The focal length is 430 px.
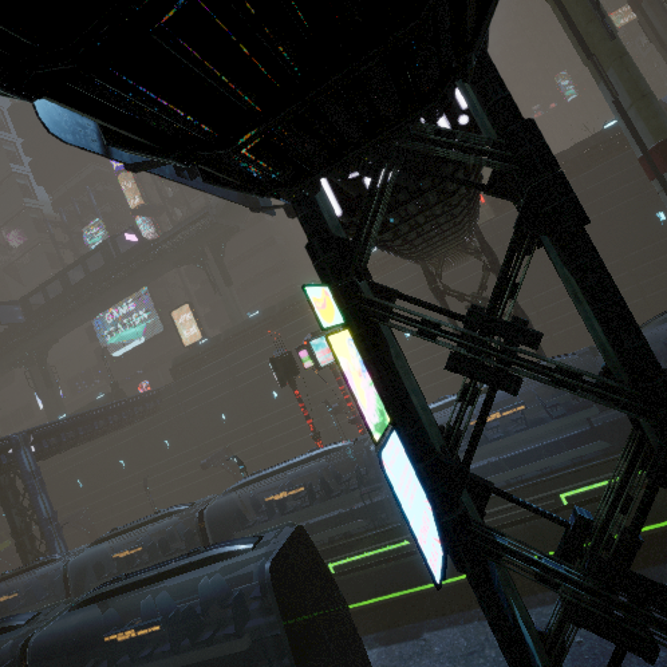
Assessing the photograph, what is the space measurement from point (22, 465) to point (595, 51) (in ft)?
122

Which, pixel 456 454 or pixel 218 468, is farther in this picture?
pixel 218 468

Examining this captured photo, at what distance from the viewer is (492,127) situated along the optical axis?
4840mm

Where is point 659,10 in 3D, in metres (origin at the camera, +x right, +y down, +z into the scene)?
(22.07, -21.94, 27.35)

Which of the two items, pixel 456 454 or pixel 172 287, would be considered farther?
pixel 172 287

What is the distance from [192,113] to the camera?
2.75 meters

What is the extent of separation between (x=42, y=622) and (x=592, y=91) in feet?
328

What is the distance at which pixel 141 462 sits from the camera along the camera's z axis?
41382 mm

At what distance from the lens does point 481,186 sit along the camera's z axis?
18.6 feet

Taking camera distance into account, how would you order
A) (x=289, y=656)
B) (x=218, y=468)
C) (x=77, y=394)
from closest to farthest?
1. (x=289, y=656)
2. (x=218, y=468)
3. (x=77, y=394)

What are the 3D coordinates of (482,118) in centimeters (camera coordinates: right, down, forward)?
(192, -279, 532)

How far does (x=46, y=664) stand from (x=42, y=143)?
6320cm

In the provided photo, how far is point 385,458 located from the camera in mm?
4340

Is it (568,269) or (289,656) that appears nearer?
(568,269)

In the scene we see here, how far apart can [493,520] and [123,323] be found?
50.5m

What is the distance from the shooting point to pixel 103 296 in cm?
4319

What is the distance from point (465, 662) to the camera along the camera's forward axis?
12856 mm

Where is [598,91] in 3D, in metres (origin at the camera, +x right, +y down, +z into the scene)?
(47.97, -44.03, 74.50)

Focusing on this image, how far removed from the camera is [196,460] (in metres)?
39.2

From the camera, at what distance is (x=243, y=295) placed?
4807cm

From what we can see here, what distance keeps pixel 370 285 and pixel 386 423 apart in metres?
2.18

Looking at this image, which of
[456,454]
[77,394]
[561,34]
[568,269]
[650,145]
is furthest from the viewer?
[561,34]

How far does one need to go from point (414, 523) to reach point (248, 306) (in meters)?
45.8
